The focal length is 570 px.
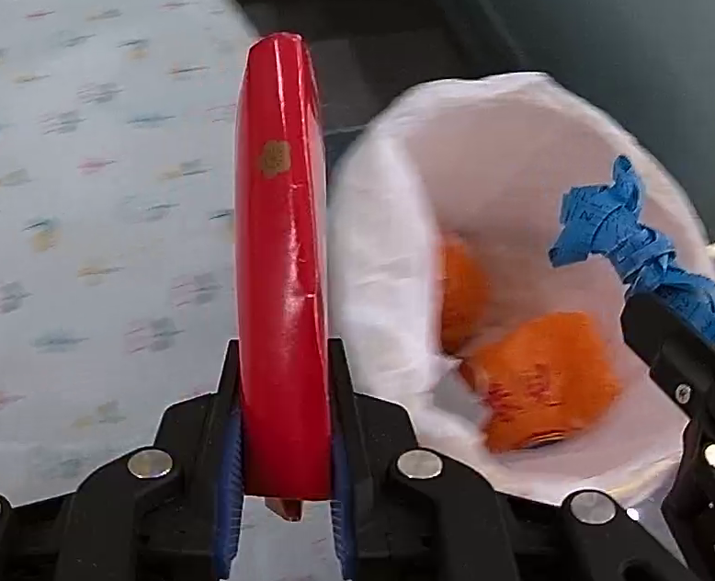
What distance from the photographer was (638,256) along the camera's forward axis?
0.517ft

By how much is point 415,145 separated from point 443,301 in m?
0.167

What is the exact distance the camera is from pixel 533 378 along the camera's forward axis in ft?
1.299

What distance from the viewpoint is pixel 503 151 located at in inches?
14.49

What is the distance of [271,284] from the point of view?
98 mm

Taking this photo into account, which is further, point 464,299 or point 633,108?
point 633,108

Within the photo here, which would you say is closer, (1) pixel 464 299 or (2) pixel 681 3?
(1) pixel 464 299

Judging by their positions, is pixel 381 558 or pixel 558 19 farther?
pixel 558 19

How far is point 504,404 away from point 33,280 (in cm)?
32.0

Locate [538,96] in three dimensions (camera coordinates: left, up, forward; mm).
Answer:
(-116, 117, 329)

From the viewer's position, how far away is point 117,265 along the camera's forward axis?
0.256 meters

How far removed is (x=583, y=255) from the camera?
17.0 cm

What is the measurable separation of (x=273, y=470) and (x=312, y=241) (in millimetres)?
41

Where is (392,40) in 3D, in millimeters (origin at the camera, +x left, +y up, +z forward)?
(-73, 449, 959)

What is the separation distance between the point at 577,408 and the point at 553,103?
203mm

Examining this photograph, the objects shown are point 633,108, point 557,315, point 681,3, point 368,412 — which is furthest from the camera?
point 681,3

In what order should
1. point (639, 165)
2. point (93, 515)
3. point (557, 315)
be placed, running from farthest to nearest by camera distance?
1. point (557, 315)
2. point (639, 165)
3. point (93, 515)

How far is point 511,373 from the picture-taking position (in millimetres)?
406

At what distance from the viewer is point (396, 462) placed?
0.269ft

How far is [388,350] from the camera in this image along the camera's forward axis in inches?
9.39

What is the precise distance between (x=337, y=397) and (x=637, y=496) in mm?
235

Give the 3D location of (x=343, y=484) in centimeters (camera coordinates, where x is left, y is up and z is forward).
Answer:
(0.2, -2.9, 8.2)

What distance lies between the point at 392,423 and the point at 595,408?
309 millimetres
